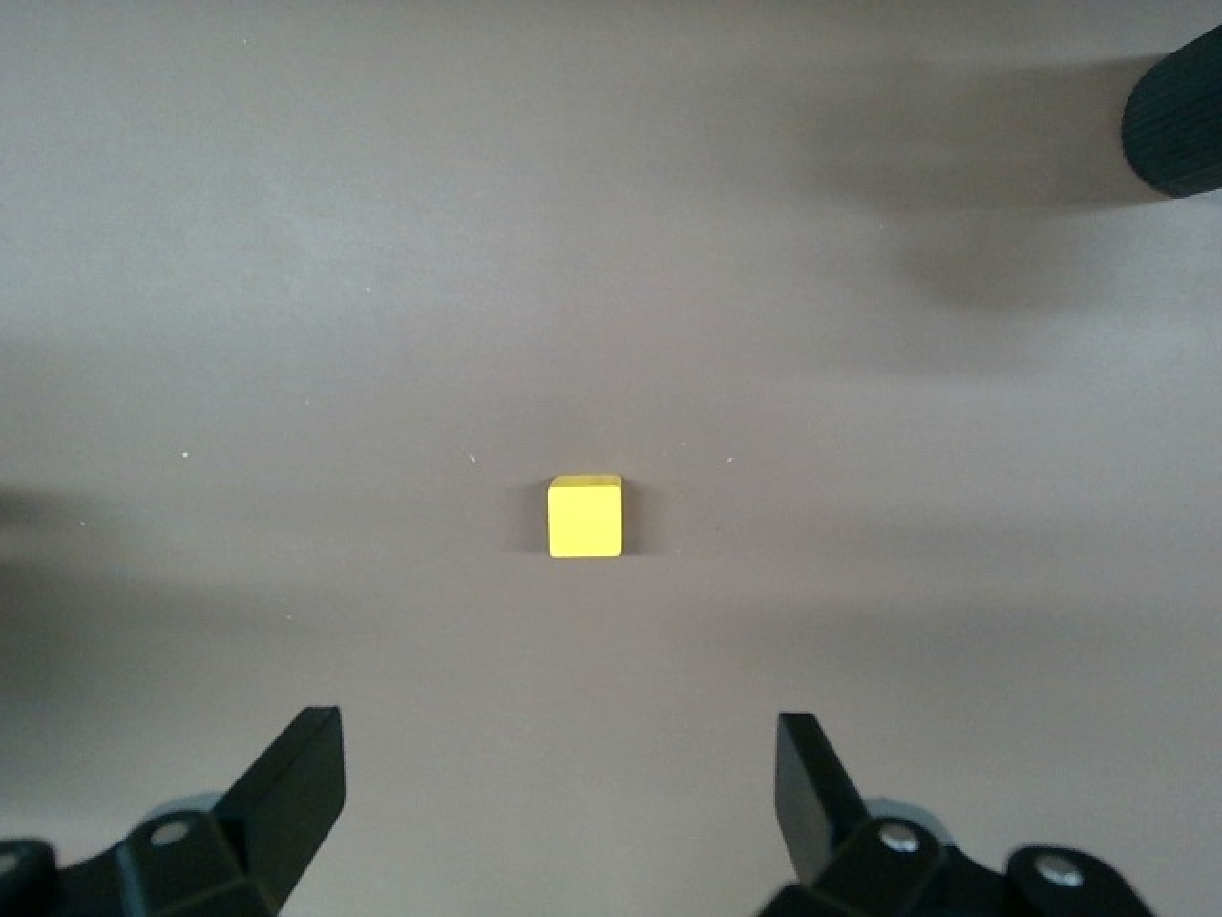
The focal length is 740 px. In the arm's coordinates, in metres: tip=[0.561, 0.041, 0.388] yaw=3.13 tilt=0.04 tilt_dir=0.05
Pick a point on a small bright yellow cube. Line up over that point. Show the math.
Small bright yellow cube: at (585, 516)
Where the gripper would land: (617, 488)
Error right in the picture: about -0.022 m
Error up in the picture: about -0.019 m
Picture right, in the arm's axes = (cos(yaw), sin(yaw)) = (cos(3.13), sin(3.13)) = (-1.000, 0.012)
Picture up, in the arm's axes = (-sin(yaw), cos(yaw)) = (-0.012, -1.000)
Move = error right * picture right + error up * picture up = -0.022 * (-1.000, 0.012) + (-0.019) * (-0.012, -1.000) = (0.022, 0.019) m
New position = tip + move = (0.561, 0.041) + (0.022, 0.019) = (0.583, 0.060) m
Length of the move = sqrt(0.022^2 + 0.019^2) = 0.029 m
Lined up before moving (within 0.02 m)? 0.029 >= 0.02, so no
